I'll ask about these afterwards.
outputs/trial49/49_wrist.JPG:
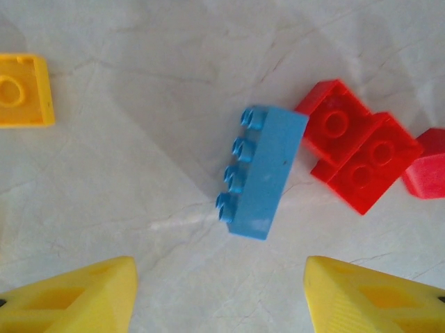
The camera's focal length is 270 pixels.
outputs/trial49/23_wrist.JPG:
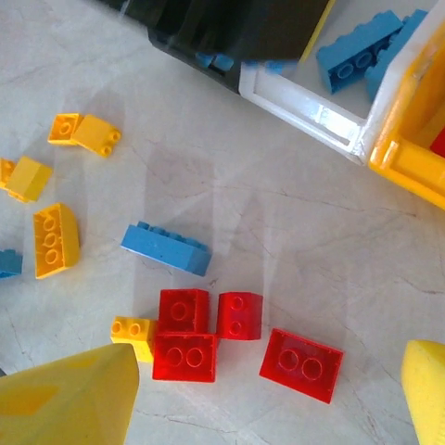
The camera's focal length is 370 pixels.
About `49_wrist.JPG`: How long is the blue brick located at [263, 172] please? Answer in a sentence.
I'd put the blue brick located at [263, 172] at 6.2 cm.
